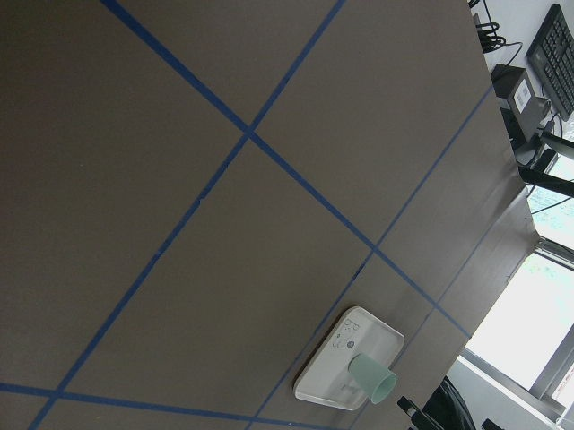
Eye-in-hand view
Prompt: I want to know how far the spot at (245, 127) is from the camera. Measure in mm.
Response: ~511 mm

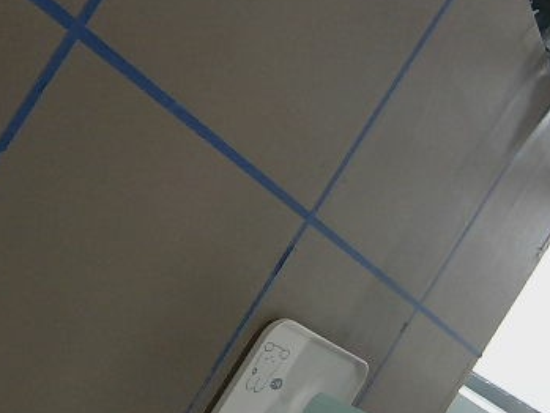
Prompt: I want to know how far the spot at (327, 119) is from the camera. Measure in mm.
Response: ~762 mm

